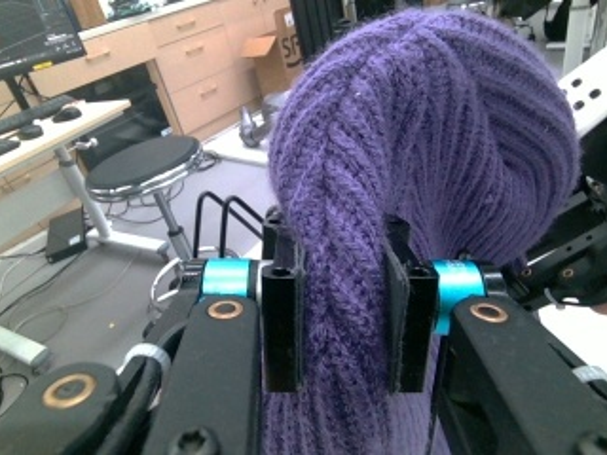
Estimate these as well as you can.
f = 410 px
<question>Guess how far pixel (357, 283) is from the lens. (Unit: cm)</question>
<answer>It's 8.4 centimeters away.</answer>
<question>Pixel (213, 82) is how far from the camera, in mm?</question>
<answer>Somewhere near 2699 millimeters.</answer>
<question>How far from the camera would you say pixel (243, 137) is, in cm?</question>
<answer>It's roughly 233.3 centimeters from the lens.</answer>
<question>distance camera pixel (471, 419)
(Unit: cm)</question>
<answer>Estimated at 6.8 centimeters.</answer>
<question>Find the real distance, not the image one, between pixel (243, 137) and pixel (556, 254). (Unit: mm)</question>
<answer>I'd say 2237 millimeters.</answer>
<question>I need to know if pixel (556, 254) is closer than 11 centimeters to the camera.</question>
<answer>No</answer>
